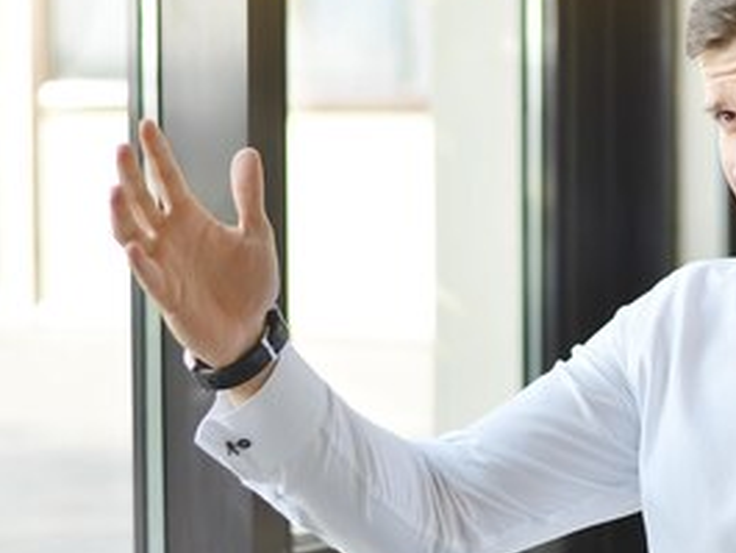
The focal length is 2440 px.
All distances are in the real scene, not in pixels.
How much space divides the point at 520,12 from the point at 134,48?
818 millimetres

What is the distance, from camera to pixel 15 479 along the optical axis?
3.03 meters

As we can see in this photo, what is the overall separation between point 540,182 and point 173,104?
833 millimetres

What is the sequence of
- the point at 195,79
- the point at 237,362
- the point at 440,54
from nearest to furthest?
the point at 237,362 < the point at 195,79 < the point at 440,54

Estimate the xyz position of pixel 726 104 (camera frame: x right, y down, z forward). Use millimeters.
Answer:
(306, -147, 2075)

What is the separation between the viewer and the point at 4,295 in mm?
2986

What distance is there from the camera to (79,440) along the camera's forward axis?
10.1 feet

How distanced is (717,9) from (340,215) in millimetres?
1423

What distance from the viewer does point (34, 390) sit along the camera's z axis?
3.02 metres

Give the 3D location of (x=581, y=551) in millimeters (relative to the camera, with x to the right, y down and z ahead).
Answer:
(332, 428, 3792)

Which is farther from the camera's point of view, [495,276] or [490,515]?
[495,276]

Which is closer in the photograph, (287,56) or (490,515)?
(490,515)

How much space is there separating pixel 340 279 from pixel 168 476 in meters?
0.48

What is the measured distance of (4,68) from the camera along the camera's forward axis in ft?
9.69

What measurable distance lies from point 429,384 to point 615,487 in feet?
4.27

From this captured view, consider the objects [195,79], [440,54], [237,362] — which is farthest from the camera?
[440,54]

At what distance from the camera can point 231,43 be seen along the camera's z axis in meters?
3.02

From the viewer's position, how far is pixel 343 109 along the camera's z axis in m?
3.42

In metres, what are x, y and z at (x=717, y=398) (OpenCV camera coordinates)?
(0.31, 0.11, 2.16)

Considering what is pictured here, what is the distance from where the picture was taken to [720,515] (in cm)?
211

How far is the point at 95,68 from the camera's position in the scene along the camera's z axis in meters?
3.07

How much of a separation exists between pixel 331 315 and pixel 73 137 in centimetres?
57

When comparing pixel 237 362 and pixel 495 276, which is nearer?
pixel 237 362
